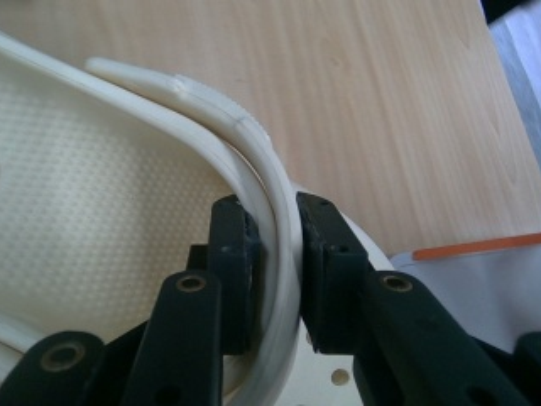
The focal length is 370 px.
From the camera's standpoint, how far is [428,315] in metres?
0.064

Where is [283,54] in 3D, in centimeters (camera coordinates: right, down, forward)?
(0.9, -11.9, 29.6)

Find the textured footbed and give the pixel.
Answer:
(48, 185)

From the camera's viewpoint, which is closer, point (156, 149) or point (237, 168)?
point (237, 168)

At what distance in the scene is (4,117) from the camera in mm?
142

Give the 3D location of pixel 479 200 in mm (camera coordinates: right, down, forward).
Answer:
(180, -2, 336)

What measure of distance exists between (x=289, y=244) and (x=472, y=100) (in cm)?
34.7

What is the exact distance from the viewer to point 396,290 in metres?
0.071

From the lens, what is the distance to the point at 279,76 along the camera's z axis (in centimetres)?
29.0

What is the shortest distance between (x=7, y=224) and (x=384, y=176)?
259 millimetres

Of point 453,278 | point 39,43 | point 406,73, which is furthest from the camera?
point 406,73

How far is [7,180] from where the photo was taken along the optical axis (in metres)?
0.146

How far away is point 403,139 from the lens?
321 millimetres

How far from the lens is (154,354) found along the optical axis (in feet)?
0.175

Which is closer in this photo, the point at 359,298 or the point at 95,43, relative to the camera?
the point at 359,298

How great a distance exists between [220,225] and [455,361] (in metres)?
0.053

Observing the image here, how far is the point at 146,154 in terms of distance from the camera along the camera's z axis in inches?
6.39

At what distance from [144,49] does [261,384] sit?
24.3cm
